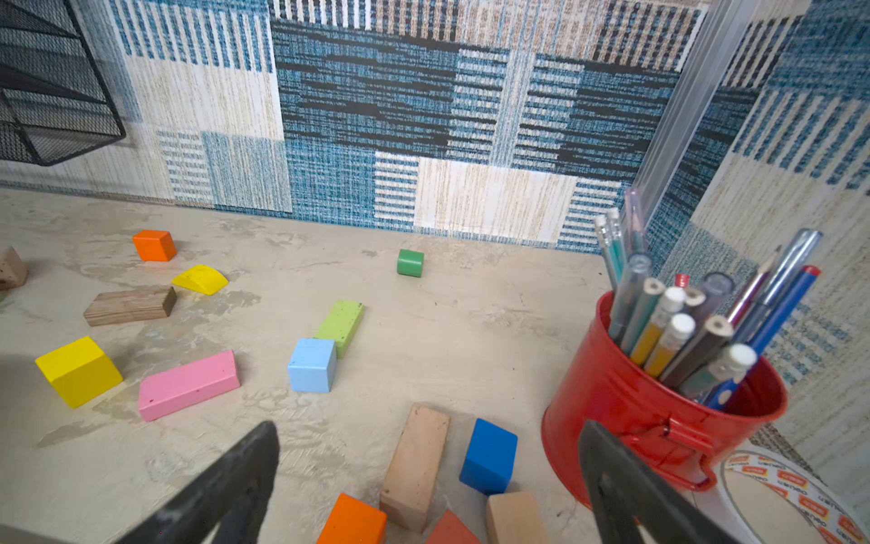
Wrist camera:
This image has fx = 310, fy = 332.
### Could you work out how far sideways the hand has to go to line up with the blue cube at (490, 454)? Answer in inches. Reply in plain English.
Seen from the wrist camera, the blue cube at (490, 454) is offset from the fingertips by 1.5 inches right.

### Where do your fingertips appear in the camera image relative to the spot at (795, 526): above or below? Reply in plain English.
The fingertips appear above the spot at (795, 526) in the camera image.

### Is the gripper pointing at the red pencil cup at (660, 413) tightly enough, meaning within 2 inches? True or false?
False.

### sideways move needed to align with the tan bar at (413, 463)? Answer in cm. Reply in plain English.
The lateral shift required before the jaws line up with the tan bar at (413, 463) is 1.2 centimetres left.

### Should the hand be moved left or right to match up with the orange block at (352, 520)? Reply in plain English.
In the photo, the orange block at (352, 520) is found to the left of the gripper.

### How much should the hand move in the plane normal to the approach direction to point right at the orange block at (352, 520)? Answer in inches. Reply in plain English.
To line the gripper up with the orange block at (352, 520) in its own frame, it should move 1.7 inches left and 4.0 inches down.

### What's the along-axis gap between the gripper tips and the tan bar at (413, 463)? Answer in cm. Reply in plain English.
The forward distance from the fingertips along the gripper's axis to the tan bar at (413, 463) is 5.9 centimetres.

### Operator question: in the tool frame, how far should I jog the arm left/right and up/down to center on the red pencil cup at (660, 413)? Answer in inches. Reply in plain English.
The alignment correction needed for the red pencil cup at (660, 413) in the gripper frame is 4.6 inches right and 1.7 inches down.

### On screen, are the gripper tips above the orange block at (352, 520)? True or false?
True.

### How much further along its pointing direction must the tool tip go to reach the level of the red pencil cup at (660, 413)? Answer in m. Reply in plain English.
The fingertips would come level with the red pencil cup at (660, 413) after a forward move of 0.047 metres.

